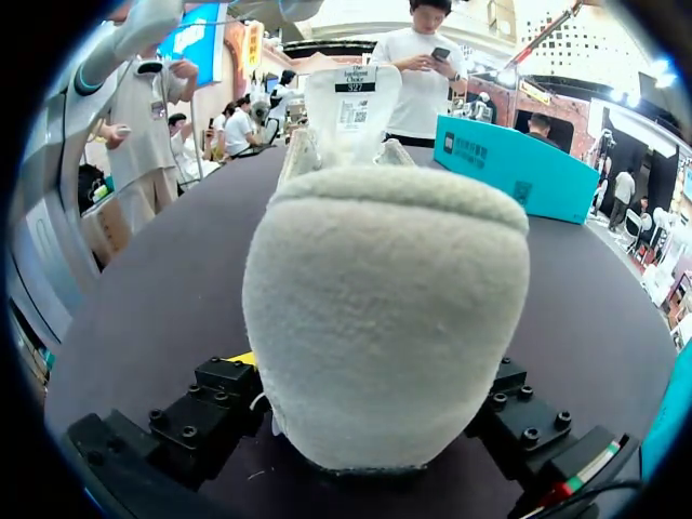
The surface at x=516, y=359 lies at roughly 12.6 centimeters from the camera.
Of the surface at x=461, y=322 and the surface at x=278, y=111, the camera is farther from the surface at x=278, y=111.
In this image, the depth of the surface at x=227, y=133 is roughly 192.7 centimeters.
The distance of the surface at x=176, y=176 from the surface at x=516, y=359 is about 197.6 centimeters.
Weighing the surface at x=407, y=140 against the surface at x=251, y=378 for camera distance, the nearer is the surface at x=251, y=378.
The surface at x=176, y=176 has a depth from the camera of 118.5 centimeters.
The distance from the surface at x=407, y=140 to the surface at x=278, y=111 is 241.2 centimeters.
